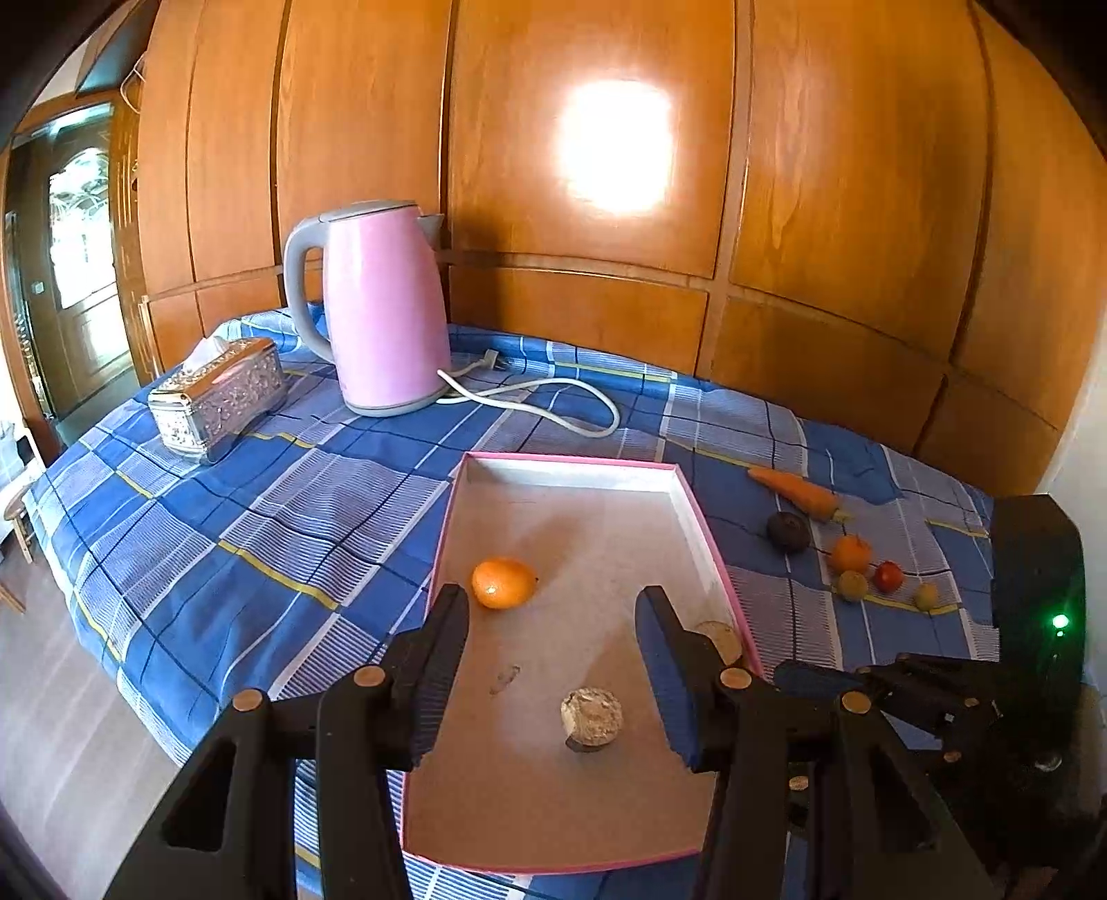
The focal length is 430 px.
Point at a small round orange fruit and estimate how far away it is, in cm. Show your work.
Pixel: (505, 582)
Endpoints: (471, 583), (536, 583)
Span in pixels = 536 − 471 = 65 px
Real span ≈ 3.9 cm
Depth = focal length × real span / span in pixels = 430 × 3.9 / 65 = 25.8 cm
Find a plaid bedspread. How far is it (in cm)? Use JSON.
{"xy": [275, 567], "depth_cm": 27.3}
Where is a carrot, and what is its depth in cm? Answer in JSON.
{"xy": [816, 501], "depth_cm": 35.6}
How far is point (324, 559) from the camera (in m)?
0.282
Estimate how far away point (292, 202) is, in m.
0.528
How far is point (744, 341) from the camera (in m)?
0.498
